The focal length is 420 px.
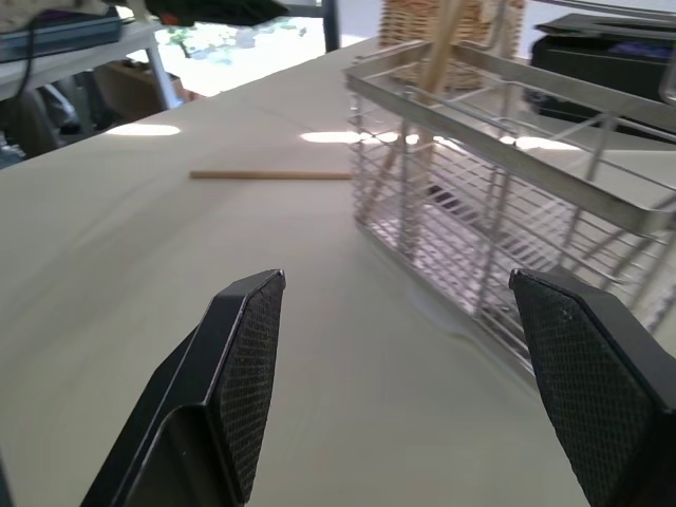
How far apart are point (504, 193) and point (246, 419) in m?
0.164

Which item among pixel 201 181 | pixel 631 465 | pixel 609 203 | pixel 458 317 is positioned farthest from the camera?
pixel 201 181

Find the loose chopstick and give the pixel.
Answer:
[268,175]

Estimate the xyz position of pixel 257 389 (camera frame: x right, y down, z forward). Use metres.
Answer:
(-0.014, 0.025, 0.076)

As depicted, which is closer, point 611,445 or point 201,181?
point 611,445

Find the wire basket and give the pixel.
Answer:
(507,210)

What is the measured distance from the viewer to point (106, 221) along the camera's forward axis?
406 mm

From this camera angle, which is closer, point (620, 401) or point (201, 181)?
point (620, 401)

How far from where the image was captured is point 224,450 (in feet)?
0.201

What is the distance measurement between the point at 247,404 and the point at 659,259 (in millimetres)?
190

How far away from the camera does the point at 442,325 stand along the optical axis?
0.285 metres

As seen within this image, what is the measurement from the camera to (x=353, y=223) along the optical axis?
0.377m

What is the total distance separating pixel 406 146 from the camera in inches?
10.00

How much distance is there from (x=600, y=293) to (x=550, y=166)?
0.108m

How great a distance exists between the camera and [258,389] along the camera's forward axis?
0.077 m

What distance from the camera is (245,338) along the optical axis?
0.235 feet

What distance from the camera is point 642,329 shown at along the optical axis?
0.221 ft

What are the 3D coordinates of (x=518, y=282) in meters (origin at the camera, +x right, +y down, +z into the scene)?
(0.043, 0.007, 0.097)

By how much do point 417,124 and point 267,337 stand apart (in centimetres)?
17.5
